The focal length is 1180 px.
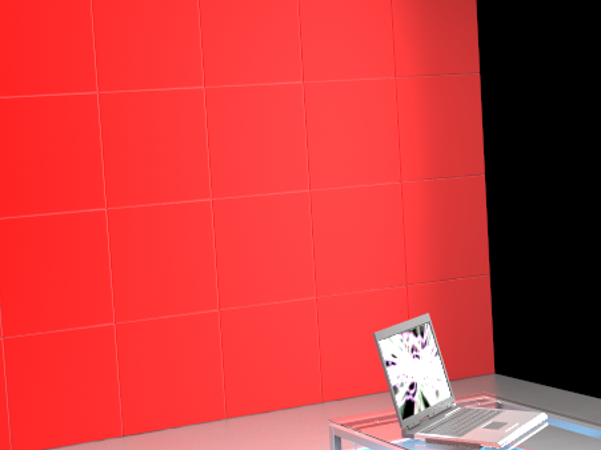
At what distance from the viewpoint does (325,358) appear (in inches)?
220

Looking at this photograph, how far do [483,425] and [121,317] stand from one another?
225 cm

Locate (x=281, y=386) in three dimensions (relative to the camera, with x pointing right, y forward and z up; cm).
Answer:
(-9, 548, -75)

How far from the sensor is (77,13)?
4930 mm

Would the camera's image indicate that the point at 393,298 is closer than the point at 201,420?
No

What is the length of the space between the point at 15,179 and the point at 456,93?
7.39ft

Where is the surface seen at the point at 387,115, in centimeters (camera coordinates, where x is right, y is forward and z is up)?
(41, 570, 52)

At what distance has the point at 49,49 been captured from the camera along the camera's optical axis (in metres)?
4.88

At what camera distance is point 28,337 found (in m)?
4.88

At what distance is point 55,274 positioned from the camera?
4923 millimetres

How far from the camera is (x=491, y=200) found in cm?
597

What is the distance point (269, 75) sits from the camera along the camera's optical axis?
17.7 feet

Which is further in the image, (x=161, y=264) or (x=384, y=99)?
(x=384, y=99)

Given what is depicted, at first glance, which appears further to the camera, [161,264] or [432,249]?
[432,249]

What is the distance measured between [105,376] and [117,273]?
0.45 meters

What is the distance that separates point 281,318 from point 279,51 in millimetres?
1226

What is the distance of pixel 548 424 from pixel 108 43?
8.61ft

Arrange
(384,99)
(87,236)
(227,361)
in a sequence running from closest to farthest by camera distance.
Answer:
(87,236), (227,361), (384,99)

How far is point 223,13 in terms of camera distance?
5.26 meters

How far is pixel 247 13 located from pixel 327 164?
0.79 meters

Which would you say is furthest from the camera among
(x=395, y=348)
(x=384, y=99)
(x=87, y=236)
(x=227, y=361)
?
(x=384, y=99)

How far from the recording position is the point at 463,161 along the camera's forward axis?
592cm

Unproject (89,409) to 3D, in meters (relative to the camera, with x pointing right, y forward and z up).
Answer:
(-0.90, 5.03, -0.80)
